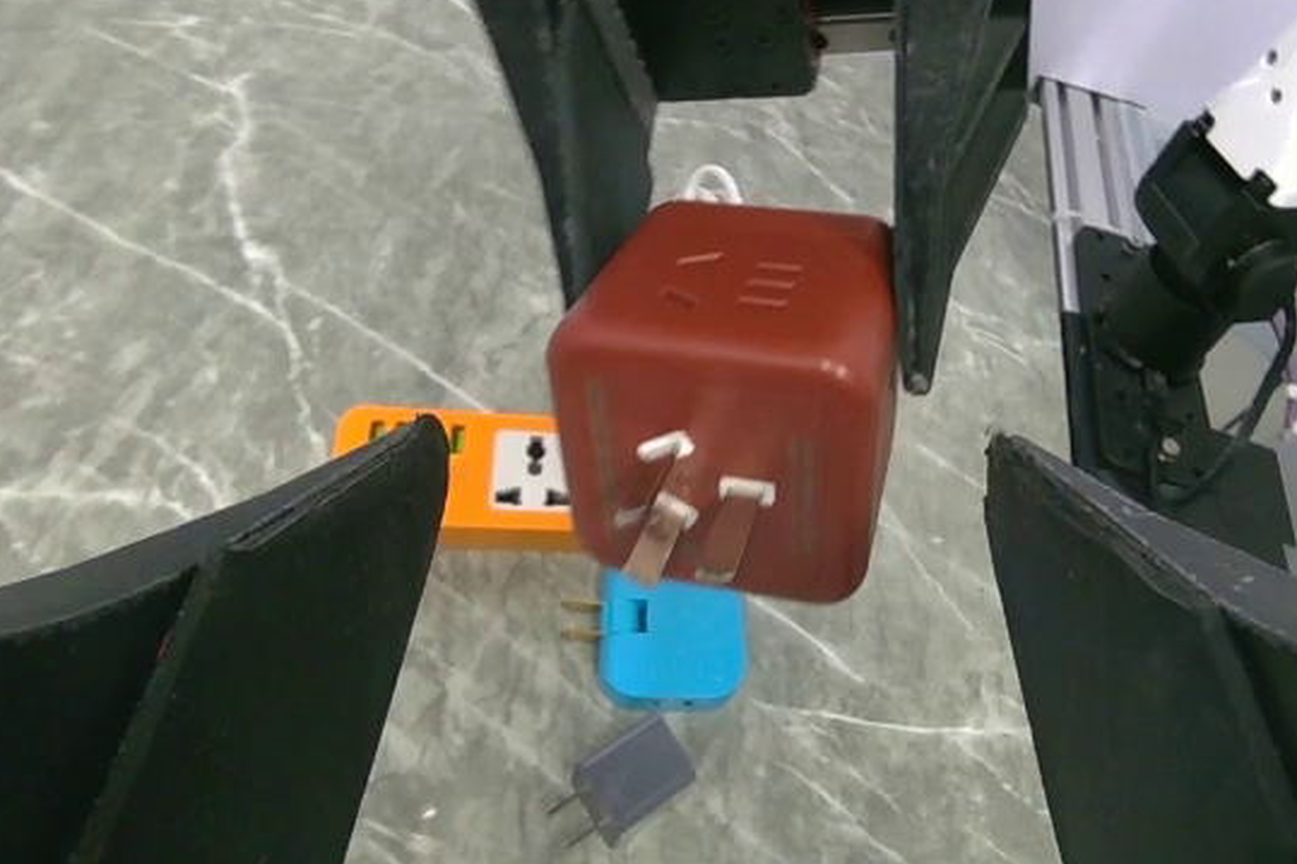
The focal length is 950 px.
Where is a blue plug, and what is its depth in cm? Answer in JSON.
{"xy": [674, 638], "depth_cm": 37.0}
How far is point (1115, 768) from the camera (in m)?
0.10
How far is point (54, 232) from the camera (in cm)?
44.5
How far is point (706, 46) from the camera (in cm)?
21.1
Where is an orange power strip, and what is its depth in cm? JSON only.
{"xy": [508, 501], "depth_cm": 37.5}
